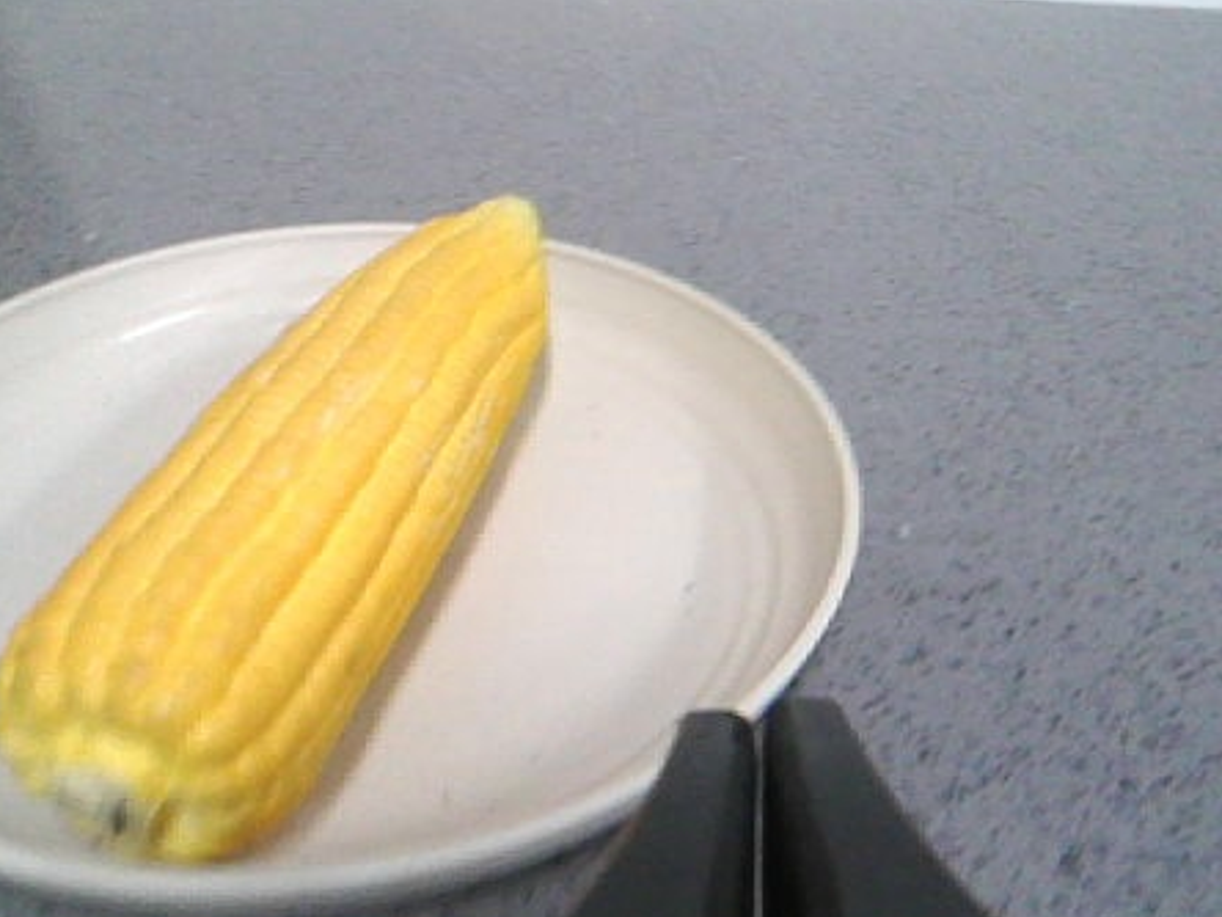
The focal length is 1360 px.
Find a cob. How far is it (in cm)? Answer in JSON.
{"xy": [183, 684], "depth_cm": 18.8}
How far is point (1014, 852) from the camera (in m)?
0.230
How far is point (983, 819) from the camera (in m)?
0.236
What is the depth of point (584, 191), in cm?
41.8
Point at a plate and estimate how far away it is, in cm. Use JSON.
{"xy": [648, 568], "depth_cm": 27.0}
